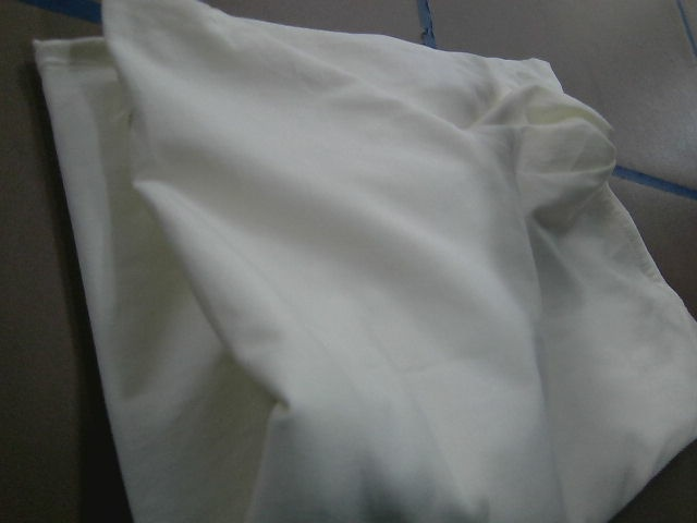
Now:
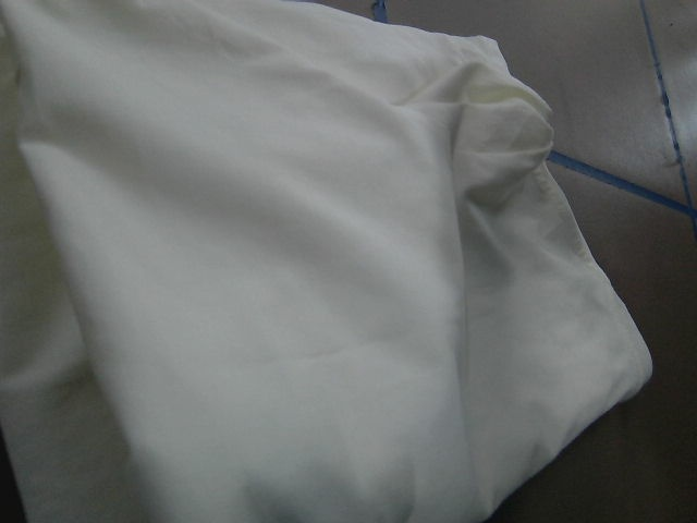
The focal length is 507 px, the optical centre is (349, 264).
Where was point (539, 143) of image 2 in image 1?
[602, 161]
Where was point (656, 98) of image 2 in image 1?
out of view
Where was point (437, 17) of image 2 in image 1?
[483, 41]
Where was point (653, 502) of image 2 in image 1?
out of view
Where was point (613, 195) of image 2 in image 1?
[671, 202]
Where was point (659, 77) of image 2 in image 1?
out of view
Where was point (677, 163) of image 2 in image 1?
out of view
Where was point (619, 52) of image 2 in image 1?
[661, 55]
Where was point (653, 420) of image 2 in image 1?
out of view
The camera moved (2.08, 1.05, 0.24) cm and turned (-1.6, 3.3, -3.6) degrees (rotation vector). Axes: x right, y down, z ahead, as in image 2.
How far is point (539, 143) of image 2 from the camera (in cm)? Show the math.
Match in image 1: (602, 161)
Lens distortion: small
With the camera's turn undone = (602, 161) rotated by (1.6, -3.3, 3.6) degrees = (574, 164)
Parallax in x = 574 - 539 = 35 px
Pixels from centre = 574 - 349 = 225 px
Depth = (focal length * move right - pixels from centre * move ahead) / parallax = (507 * 2.08 - 225 * 0.24) / 35 = (1054.56 - 54) / 35 = 1000.56 / 35 = 28.6 cm
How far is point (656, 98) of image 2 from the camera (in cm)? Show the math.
Match in image 1: out of view, so can't triangulate
Depth: about 52.7 cm
